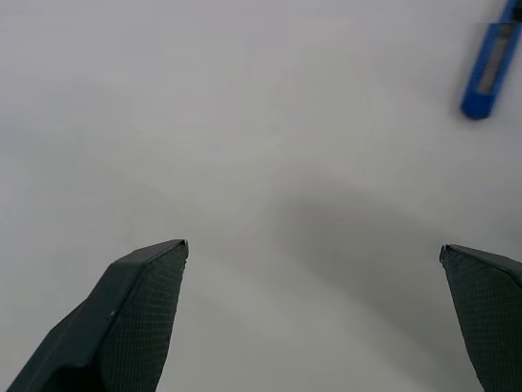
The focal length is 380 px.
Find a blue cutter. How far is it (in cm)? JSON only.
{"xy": [502, 37], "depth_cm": 16.6}
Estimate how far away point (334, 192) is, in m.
0.152
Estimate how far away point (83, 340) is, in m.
0.059
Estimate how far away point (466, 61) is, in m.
0.164
